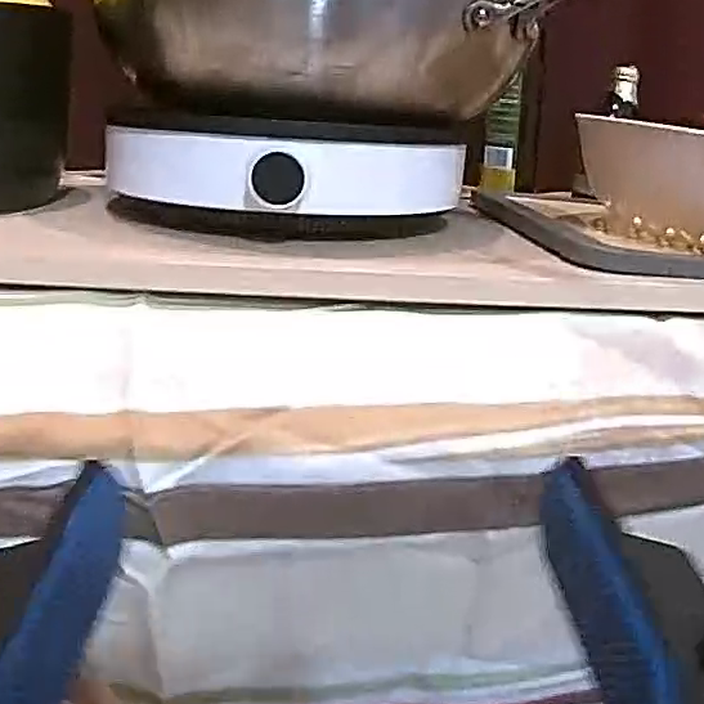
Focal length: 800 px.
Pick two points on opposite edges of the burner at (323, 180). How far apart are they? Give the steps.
Actual size ≈ 22.9 cm
Endpoints: (106, 167), (459, 189)
Size in pixels = sqrt((459 - 106)^2 + (189 - 167)^2) = 354 px
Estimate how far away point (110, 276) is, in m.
0.41
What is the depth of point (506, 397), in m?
0.37
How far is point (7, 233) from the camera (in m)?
0.46
